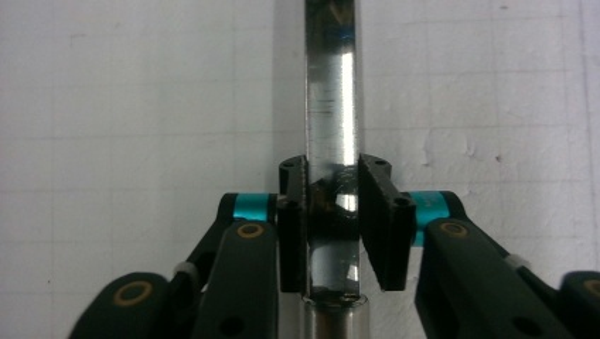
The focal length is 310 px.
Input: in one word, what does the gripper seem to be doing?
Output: grasping
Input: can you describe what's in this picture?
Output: a black gripper with teal bits on its joints has its two jaws on either side of a shiny metal piece. the piece runs down from the top of the view to a rounded metal part at the bottom. behind it is a pale surface with a faint grid on it.
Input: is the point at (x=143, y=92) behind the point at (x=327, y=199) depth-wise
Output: Yes
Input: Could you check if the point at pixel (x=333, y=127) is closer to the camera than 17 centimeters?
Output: Yes
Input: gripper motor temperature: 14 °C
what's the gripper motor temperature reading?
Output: the gripper motor is reading 14 °c.
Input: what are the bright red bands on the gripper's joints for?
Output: they're teal, not red
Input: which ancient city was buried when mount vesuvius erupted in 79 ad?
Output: pompeii was buried by that eruption, along with nearby herculaneum.
